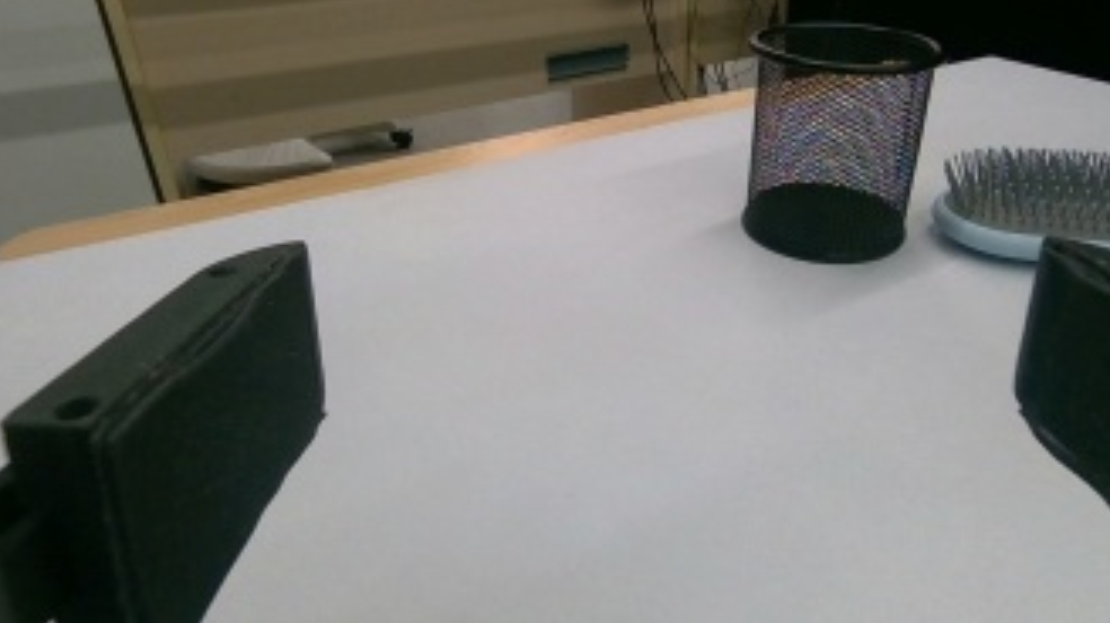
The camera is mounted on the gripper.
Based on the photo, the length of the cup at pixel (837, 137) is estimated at 0.125 m.
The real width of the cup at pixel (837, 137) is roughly 0.075 m.
